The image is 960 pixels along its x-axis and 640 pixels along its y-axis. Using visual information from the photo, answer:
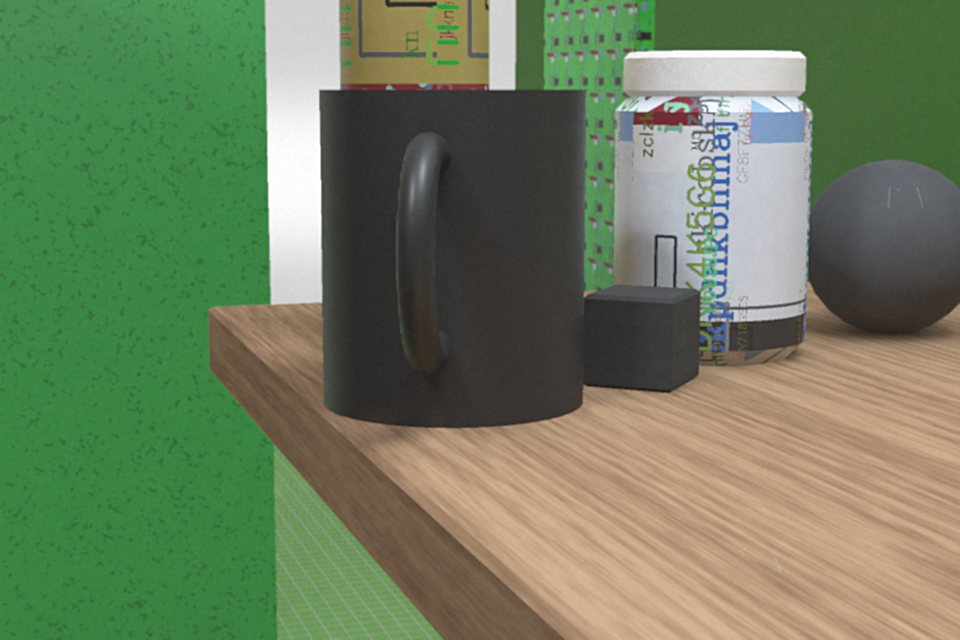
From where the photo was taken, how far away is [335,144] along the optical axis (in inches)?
17.47

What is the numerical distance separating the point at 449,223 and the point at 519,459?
0.071 meters

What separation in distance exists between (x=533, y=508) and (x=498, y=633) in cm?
4.7

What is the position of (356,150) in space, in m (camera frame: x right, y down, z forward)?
(-0.034, -0.047, 0.437)

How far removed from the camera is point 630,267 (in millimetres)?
542

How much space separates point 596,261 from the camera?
3.063 metres

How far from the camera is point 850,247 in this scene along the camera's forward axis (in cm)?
57.7

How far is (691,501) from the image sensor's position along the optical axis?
360mm

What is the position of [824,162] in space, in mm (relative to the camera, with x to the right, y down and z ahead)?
(903, -413, 4106)

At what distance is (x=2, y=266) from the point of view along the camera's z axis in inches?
76.65

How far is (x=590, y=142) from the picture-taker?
10.057ft

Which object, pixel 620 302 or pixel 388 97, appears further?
pixel 620 302

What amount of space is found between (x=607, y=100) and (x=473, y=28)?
97.13 inches

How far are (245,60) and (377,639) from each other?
32.64 inches

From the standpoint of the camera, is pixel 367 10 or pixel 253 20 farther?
pixel 253 20

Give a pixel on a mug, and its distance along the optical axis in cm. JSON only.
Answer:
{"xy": [480, 255], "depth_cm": 43.1}

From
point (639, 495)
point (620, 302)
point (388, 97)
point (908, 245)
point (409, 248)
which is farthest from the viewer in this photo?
point (908, 245)

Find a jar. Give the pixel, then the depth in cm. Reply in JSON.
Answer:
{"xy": [718, 193], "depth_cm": 52.1}

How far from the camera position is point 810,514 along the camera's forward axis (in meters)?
0.350
